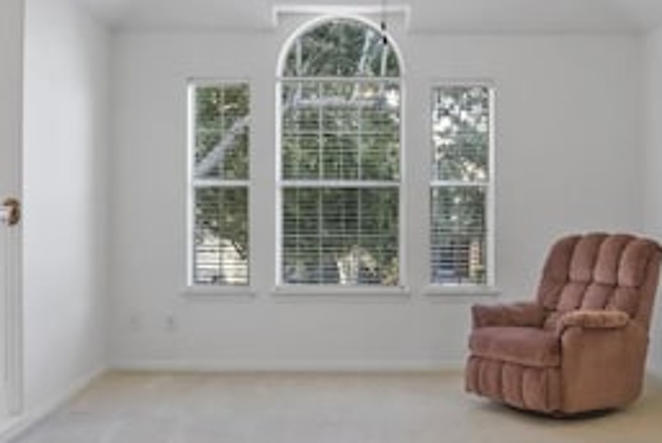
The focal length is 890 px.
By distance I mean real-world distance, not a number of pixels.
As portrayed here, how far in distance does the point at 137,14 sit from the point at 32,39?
4.60 ft

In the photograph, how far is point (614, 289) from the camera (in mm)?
5174

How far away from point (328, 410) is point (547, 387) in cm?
123

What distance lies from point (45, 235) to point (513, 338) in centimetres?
267

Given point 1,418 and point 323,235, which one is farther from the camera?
point 323,235

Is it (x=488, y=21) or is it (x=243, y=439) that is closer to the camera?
(x=243, y=439)

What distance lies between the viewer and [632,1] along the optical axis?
5752 mm

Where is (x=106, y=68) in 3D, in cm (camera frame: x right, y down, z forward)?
(-155, -107, 616)

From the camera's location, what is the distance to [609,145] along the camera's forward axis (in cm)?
632

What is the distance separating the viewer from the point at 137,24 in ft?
20.3

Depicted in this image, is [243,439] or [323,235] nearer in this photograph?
[243,439]

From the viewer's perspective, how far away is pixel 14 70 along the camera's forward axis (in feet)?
15.2

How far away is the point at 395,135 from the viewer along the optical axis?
6.39 m

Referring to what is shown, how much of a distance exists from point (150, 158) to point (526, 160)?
267 cm

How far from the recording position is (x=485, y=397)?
17.1ft

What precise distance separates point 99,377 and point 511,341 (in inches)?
110

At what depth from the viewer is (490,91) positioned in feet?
20.9

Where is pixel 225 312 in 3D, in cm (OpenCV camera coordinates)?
(-74, 63, 632)

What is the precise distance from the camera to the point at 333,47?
20.9 ft

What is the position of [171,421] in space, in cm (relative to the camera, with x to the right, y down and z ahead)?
(-85, 106, 486)

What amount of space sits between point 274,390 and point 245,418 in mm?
751
